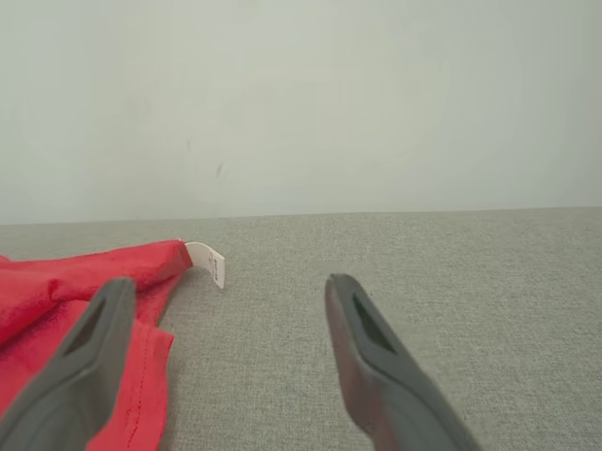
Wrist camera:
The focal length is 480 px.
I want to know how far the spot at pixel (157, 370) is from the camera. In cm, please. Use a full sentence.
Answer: The camera is separated from the spot at pixel (157, 370) by 21.0 centimeters.
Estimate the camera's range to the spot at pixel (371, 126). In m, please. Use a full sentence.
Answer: Measured from the camera, the spot at pixel (371, 126) is 0.572 meters away.
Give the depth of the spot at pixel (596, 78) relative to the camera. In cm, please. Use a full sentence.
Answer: Measured from the camera, the spot at pixel (596, 78) is 54.6 centimeters away.
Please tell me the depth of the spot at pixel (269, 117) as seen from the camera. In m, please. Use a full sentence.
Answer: The distance between the lens and the spot at pixel (269, 117) is 0.572 meters.
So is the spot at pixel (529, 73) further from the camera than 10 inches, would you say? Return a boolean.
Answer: true
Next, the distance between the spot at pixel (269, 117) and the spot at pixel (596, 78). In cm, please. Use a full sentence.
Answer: The Euclidean distance from the spot at pixel (269, 117) to the spot at pixel (596, 78) measures 35.0 centimeters.
